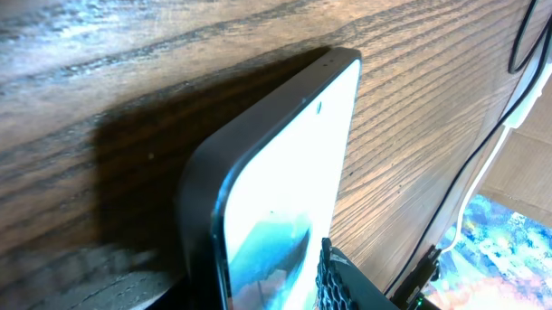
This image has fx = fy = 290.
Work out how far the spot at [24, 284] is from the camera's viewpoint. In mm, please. Along the camera's viewing axis, the spot at [24, 284] is 57 mm out.
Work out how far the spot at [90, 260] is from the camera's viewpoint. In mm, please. Along the camera's viewing axis, the spot at [90, 260] is 64 mm out.
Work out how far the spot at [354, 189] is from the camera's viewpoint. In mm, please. Along the camera's viewing axis, the spot at [354, 189] is 154 mm out.
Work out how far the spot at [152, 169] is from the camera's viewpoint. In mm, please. Along the camera's viewing axis, the spot at [152, 169] is 65 mm out.
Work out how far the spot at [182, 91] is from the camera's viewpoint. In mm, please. Along the camera's viewing axis, the spot at [182, 91] is 62 mm out.
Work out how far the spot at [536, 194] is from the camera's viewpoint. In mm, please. Along the camera's viewing axis, the spot at [536, 194] is 780 mm out.
